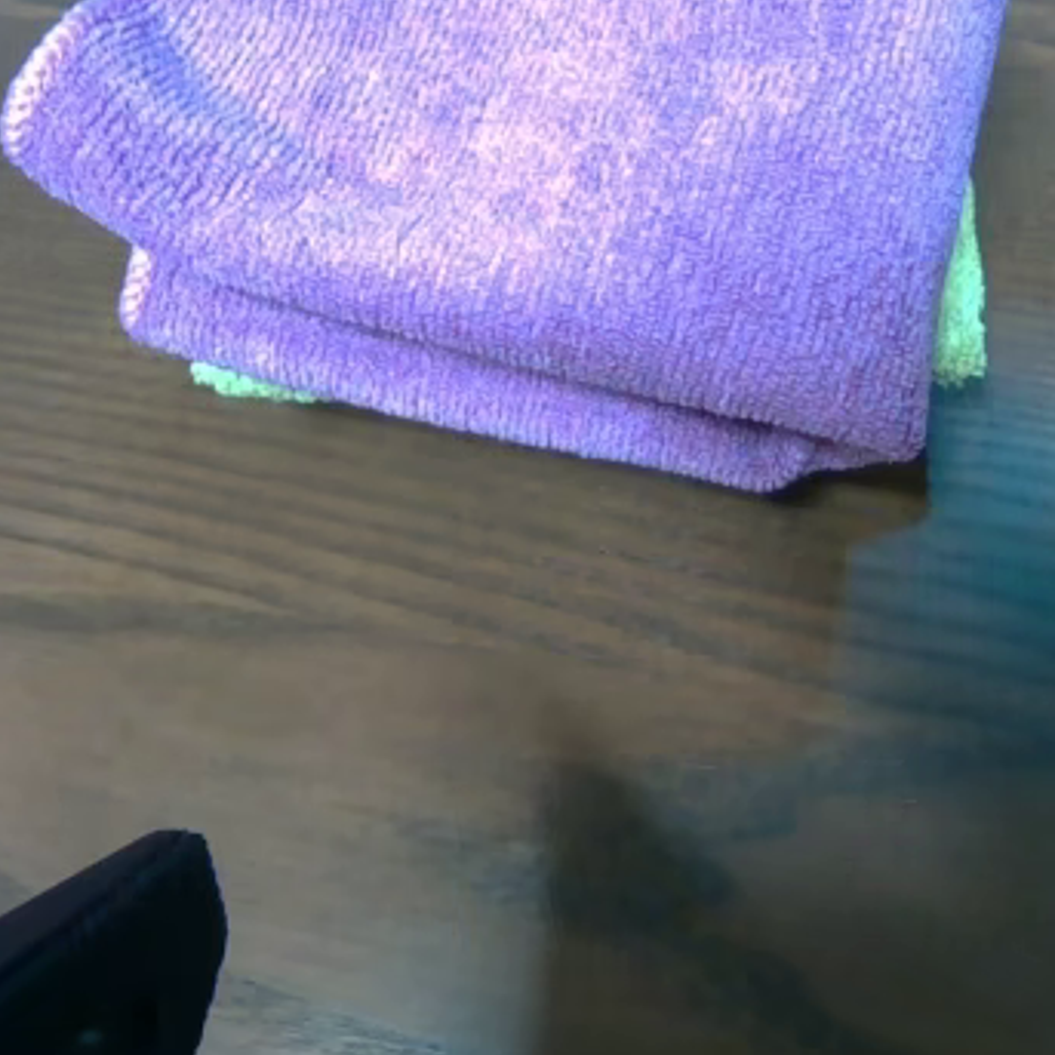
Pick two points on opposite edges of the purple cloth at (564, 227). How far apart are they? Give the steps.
Physical size ≈ 13.6 cm
Edge pixels: (106, 227), (955, 227)
Size in the image = 955 − 106 = 849 px
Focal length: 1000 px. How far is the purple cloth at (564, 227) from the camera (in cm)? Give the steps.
Depth = focal length × physical size / size in the image = 1000 × 13.6 / 849 = 16.0 cm
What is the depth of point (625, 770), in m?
0.18
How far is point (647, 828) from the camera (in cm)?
17.7
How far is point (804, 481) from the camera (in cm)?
20.6
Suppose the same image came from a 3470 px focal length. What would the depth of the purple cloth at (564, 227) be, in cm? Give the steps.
Depth = focal length × physical size / size in the image = 3470 × 13.6 / 849 = 55.6 cm
